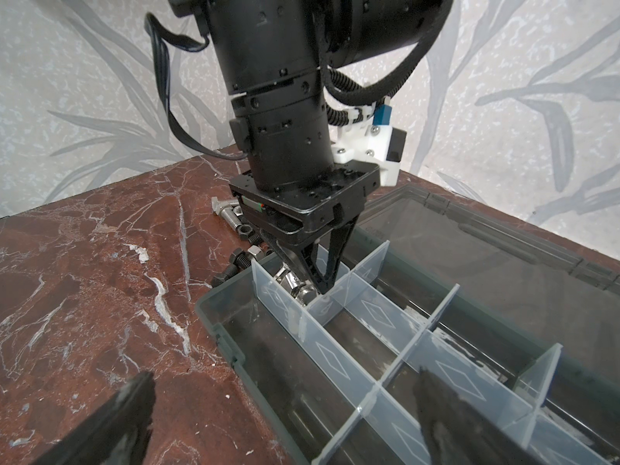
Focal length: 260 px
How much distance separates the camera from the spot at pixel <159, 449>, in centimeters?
18.6 cm.
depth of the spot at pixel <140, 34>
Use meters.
Looks like 0.453 m.
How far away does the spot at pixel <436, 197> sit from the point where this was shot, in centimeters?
46.1 cm from the camera.
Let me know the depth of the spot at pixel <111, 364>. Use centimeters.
Its depth is about 22.5 cm.
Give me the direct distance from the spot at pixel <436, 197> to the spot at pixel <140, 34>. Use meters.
Somewhere around 0.594 m.
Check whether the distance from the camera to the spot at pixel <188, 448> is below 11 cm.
No
